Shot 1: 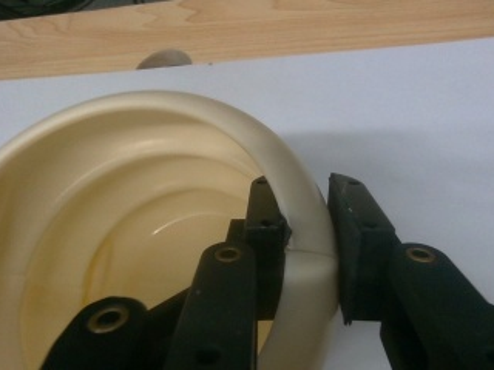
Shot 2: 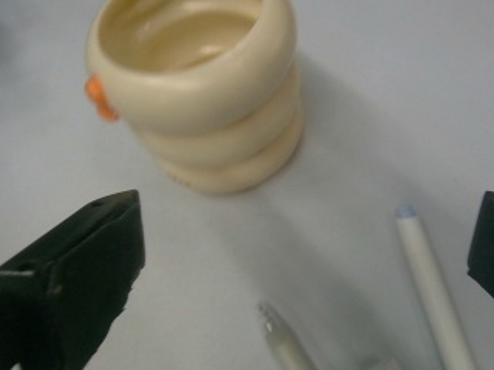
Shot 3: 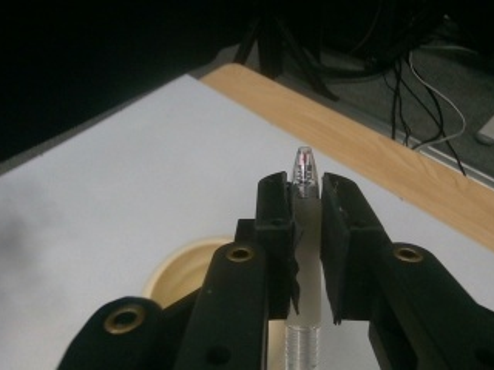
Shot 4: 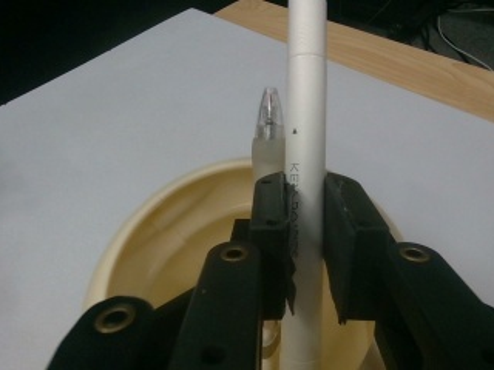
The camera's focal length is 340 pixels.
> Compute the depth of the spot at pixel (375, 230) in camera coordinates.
roughly 71 millimeters
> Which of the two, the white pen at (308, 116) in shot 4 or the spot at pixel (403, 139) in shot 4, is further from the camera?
the spot at pixel (403, 139) in shot 4
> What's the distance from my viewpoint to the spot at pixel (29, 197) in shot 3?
roughly 429 millimeters
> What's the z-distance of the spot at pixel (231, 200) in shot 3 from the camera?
roughly 387 millimeters
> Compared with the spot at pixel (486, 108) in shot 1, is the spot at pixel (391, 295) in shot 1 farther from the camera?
no
